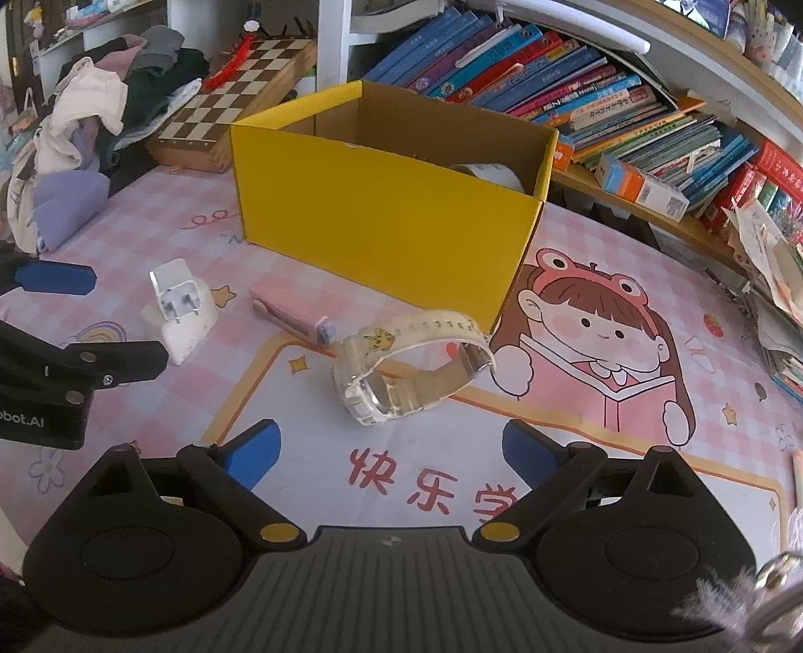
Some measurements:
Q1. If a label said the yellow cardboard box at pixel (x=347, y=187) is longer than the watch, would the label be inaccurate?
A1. No

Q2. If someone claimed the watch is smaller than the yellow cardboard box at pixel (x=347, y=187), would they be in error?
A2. No

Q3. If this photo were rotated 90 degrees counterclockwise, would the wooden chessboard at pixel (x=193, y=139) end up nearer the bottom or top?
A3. Bottom

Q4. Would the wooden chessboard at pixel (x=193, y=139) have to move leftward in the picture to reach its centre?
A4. No

